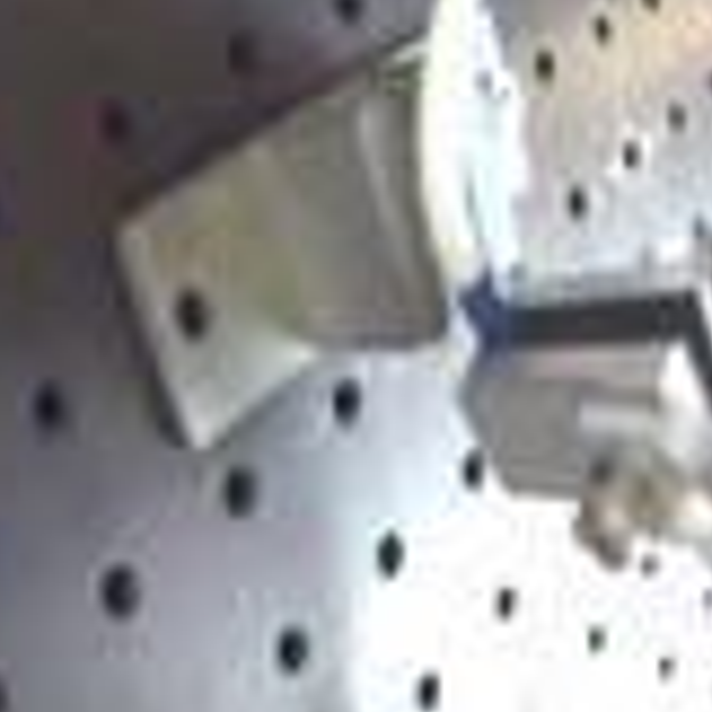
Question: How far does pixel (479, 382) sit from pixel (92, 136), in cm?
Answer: ~6.5 cm.

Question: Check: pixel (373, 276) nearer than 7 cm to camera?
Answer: No.

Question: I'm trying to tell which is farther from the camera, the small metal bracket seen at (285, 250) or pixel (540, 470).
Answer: The small metal bracket seen at (285, 250).

